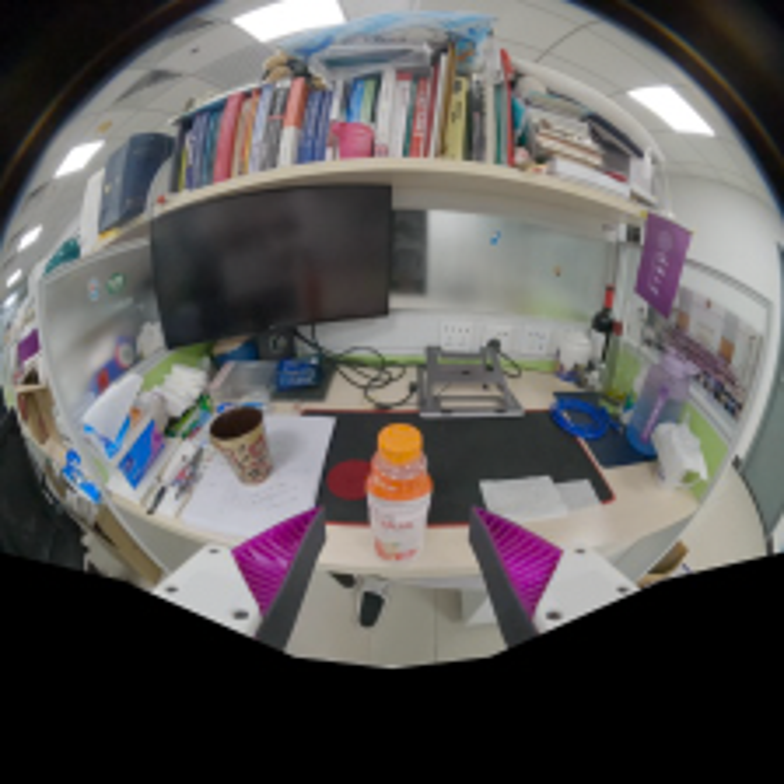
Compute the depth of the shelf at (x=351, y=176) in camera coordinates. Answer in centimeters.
I'd say 46.7 cm.

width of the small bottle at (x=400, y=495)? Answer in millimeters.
Close to 62 mm.

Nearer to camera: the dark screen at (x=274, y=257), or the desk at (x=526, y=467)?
It's the desk.

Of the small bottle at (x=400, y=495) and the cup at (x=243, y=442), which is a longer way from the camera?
The cup lies farther out.

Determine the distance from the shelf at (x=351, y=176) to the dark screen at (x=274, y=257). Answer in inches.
Approximately 9.3 in.

